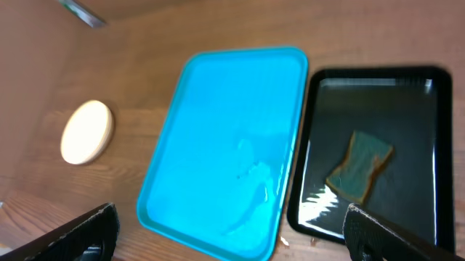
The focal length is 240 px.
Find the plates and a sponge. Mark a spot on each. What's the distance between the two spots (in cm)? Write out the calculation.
Plates: pixel (86, 132), depth ≈ 65.2 cm
Sponge: pixel (360, 174), depth ≈ 32.4 cm
Offset in the image plane ≈ 58.2 cm
Depth offset = 65.2 - 32.4 = 32.8 cm
Total distance = √(offset in the image plane² + depth offset²) = √(58.2² + 32.8²) = 66.8 cm
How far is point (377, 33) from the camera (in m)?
0.415
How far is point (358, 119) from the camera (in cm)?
37.1
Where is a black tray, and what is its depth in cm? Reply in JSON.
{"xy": [414, 109], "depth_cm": 34.3}
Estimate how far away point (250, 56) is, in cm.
51.8
